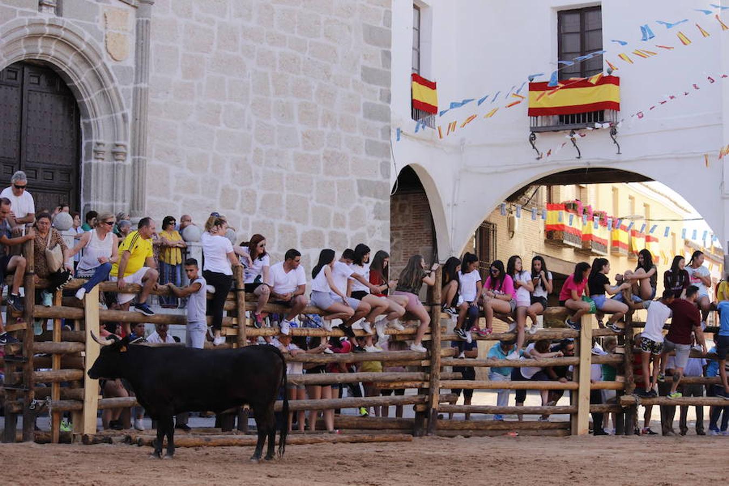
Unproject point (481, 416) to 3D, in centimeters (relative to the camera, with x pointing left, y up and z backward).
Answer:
(-175, -259, -1816)

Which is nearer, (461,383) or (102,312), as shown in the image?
(102,312)

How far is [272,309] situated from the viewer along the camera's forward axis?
12.8m

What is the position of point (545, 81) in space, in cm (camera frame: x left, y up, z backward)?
(-374, 334, -2514)

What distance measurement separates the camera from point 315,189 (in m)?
18.0

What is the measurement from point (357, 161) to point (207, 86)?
293 cm

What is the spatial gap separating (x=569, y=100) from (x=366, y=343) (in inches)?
489

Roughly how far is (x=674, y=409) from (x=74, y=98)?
874 cm

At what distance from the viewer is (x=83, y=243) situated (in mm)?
12117

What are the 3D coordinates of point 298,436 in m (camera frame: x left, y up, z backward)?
(0.65, -1.92, -12.07)

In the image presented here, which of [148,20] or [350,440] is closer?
[350,440]

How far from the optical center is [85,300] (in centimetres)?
1138

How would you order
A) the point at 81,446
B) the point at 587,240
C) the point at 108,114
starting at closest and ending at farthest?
the point at 81,446 < the point at 108,114 < the point at 587,240

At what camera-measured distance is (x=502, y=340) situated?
47.6ft

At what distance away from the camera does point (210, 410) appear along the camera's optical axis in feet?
34.8

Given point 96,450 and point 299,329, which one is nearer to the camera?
point 96,450

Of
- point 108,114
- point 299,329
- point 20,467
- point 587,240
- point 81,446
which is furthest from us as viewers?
point 587,240

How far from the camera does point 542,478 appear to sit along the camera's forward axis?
393 inches

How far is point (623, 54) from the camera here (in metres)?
24.5

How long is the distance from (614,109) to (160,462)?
16.4 m

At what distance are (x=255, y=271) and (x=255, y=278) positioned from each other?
0.10m

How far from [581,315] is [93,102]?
22.4ft

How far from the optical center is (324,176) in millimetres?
18109
